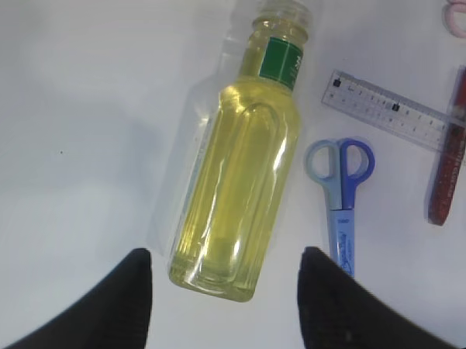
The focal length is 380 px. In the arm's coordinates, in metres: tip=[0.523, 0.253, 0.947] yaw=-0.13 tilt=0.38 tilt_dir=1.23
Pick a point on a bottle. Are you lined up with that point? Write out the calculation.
Bottle: pixel (232, 202)
Spot straight below the gripper: (207, 223)
Gap right in the image ≈ 0.016 m
Gap up in the image ≈ 0.013 m
Image right, in the arm's axes = (cos(yaw), sin(yaw)) = (cos(-0.13), sin(-0.13)) = (0.992, -0.130)
Image up, in the arm's axes = (-sin(yaw), cos(yaw)) = (0.130, 0.992)
Move = gap right × image right + gap up × image up = 0.016 × (0.992, -0.130) + 0.013 × (0.130, 0.992) = (0.018, 0.011) m
Goal = tip + move = (0.523, 0.253) + (0.018, 0.011) = (0.541, 0.264) m
Distance to move = √(0.018² + 0.011²) = 0.021 m
Lined up (within 0.02 m)? 0.021 ≥ 0.02, so no
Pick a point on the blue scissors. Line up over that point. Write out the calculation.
Blue scissors: pixel (340, 185)
Spot straight below the gripper: (207, 223)
Gap right in the image ≈ 0.108 m
Gap up in the image ≈ 0.023 m
Image right, in the arm's axes = (cos(yaw), sin(yaw)) = (cos(-0.13), sin(-0.13)) = (0.992, -0.130)
Image up, in the arm's axes = (-sin(yaw), cos(yaw)) = (0.130, 0.992)
Move = gap right × image right + gap up × image up = 0.108 × (0.992, -0.130) + 0.023 × (0.130, 0.992) = (0.110, 0.009) m
Goal = tip + move = (0.523, 0.253) + (0.110, 0.009) = (0.633, 0.262) m
Distance to move = √(0.110² + 0.009²) = 0.110 m
Lined up before the move (within 0.02 m)? 0.110 ≥ 0.02, so no
